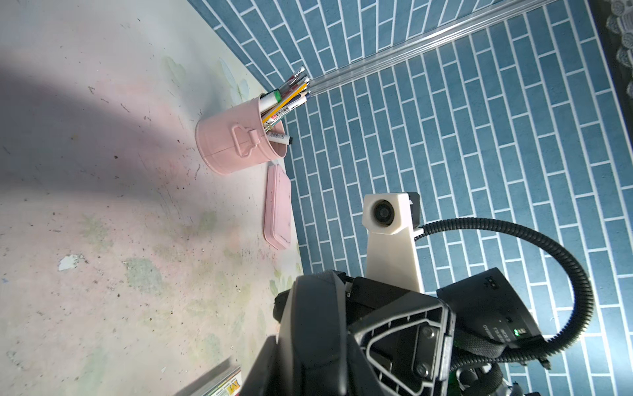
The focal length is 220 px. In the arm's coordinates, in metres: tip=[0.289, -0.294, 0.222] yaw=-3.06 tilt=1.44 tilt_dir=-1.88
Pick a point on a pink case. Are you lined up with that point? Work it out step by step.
Pink case: pixel (278, 217)
Going straight down, the gripper lands at: (17, 363)
Offset right in the picture ≈ 0.251 m
Offset up in the picture ≈ 0.287 m
Picture right, in the arm's axes = (cos(yaw), sin(yaw)) = (cos(-3.06), sin(-3.06)) = (-0.997, -0.082)
Picture up, in the arm's axes = (-sin(yaw), cos(yaw)) = (0.082, -0.997)
Move = offset right × picture right + offset up × picture up = 0.251 × (-0.997, -0.082) + 0.287 × (0.082, -0.997) = (-0.227, -0.307) m
Target = tip + move = (0.289, -0.294) + (-0.227, -0.307) = (0.062, -0.601) m
Length of the move = √((-0.227)² + (-0.307)²) = 0.382 m
Lined up (within 0.02 m)? 0.382 ≥ 0.02, so no
